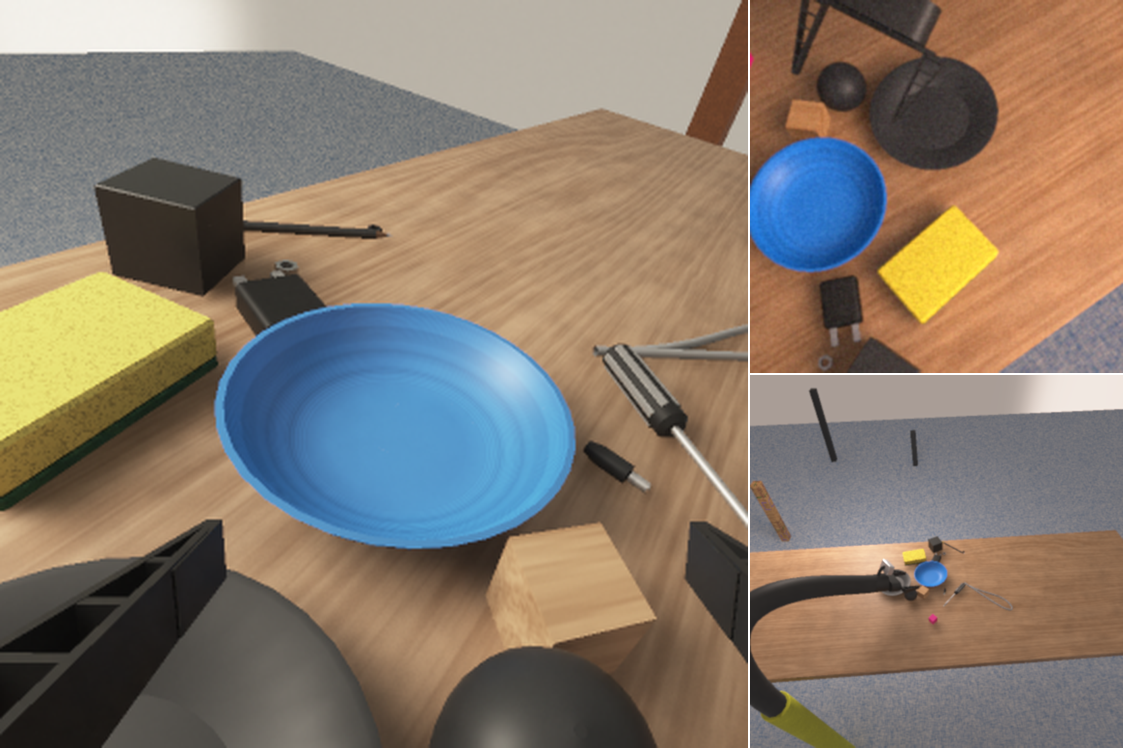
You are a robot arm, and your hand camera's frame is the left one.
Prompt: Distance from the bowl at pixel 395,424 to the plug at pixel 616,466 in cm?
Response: 10.4cm

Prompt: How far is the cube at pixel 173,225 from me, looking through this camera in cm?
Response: 30.6cm

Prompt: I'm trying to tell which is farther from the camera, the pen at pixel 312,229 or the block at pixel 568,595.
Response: The pen

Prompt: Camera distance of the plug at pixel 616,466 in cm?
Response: 23.9cm

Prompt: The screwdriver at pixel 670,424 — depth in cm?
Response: 25.8cm

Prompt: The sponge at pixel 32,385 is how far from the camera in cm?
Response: 22.1cm

